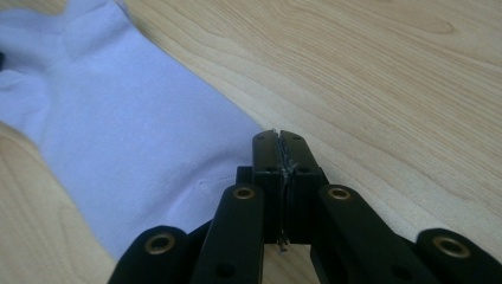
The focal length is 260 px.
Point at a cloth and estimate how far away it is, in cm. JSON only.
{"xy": [140, 135], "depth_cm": 11.8}
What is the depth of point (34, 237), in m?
0.120
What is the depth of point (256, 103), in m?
0.143
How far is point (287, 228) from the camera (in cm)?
8.1
